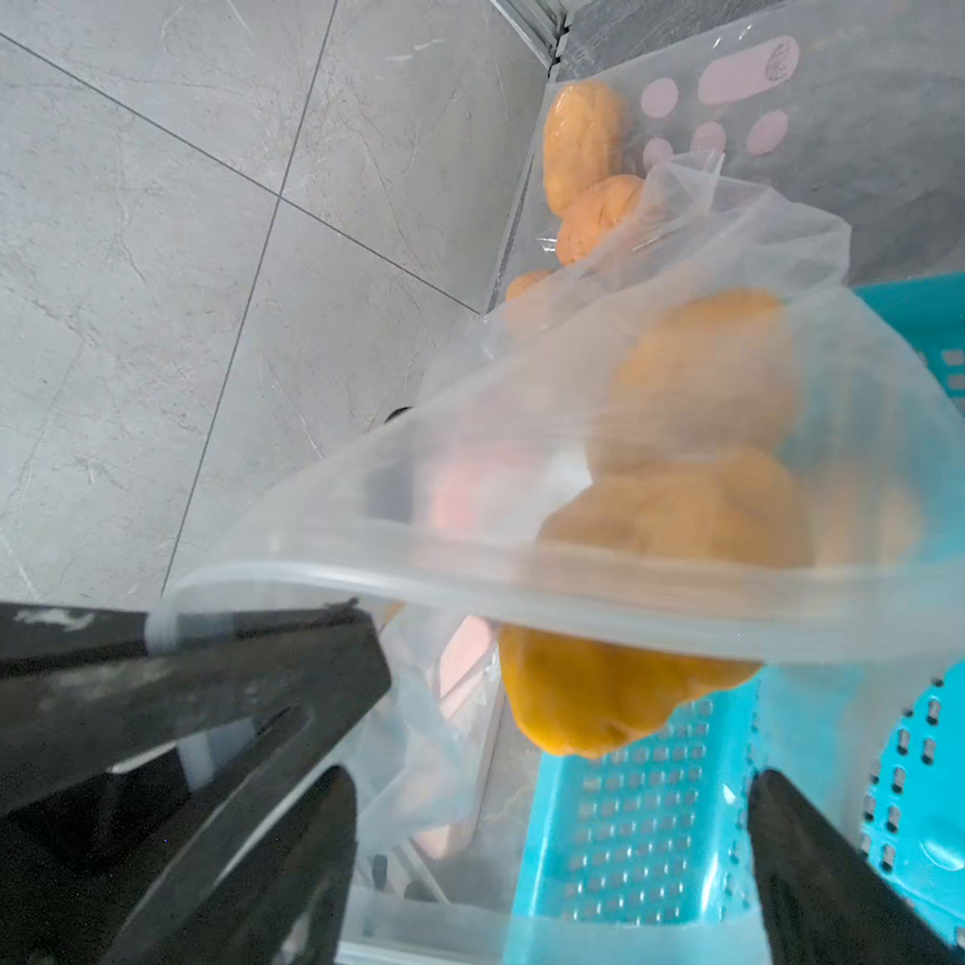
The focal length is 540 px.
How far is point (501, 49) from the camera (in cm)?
54.9
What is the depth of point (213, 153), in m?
0.417
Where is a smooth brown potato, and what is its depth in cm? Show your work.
Location: (584, 125)
Endpoints: (542, 144), (619, 153)
Size in the image = √((619 − 542)² + (153 − 144)²) = 78 px
Physical size ≈ 5.8 cm
Depth = focal length × physical size ÷ size in the image = 540 × 5.8 ÷ 78 = 40.2 cm
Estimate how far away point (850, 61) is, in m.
0.310
